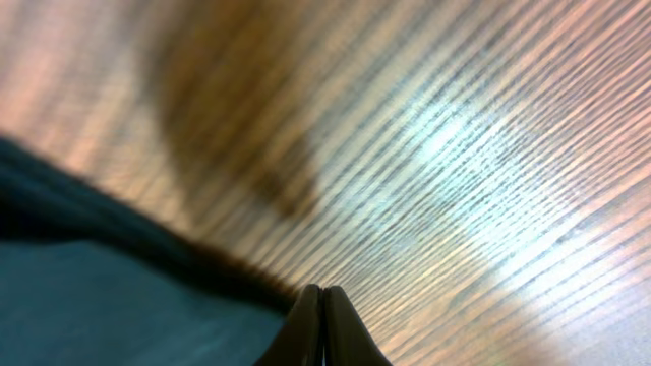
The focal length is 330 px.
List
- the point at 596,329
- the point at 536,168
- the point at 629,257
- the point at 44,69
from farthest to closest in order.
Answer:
the point at 596,329
the point at 629,257
the point at 536,168
the point at 44,69

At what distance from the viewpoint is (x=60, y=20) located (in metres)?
0.07

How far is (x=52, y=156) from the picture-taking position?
91 mm

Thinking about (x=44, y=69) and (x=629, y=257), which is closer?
(x=44, y=69)

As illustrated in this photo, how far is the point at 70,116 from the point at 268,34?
56mm

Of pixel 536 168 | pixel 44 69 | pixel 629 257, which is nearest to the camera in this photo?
pixel 44 69

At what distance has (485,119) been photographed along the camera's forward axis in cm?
9.4

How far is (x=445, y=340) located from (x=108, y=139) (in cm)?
15.8

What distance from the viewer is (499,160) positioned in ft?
0.33

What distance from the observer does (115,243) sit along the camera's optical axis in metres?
0.11

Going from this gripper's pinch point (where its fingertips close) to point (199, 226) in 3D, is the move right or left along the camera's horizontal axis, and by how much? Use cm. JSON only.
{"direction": "left", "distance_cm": 4.0}

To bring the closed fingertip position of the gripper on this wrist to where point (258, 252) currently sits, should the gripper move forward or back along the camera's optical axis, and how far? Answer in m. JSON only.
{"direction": "forward", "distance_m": 0.021}

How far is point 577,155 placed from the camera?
4.04 inches

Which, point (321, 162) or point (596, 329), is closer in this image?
point (321, 162)

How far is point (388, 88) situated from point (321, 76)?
18mm

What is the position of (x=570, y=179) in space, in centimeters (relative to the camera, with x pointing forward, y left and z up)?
(10.8, -8.2, 0.1)

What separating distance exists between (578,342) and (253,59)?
19.9cm

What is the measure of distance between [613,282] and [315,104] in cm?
14.9

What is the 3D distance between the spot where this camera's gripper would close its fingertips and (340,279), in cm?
3.2

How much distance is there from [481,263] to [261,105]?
102 millimetres

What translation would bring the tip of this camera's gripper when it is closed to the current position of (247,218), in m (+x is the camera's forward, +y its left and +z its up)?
(0.013, 0.024, 0.023)

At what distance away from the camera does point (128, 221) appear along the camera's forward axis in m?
0.10

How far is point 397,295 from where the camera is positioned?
13.4 cm

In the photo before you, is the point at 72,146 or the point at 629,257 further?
the point at 629,257

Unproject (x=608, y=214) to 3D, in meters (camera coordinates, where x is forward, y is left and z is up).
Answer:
(0.117, -0.103, -0.012)

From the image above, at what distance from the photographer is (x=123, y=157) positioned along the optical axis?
93 mm

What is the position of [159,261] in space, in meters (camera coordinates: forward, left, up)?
(0.114, 0.057, -0.028)
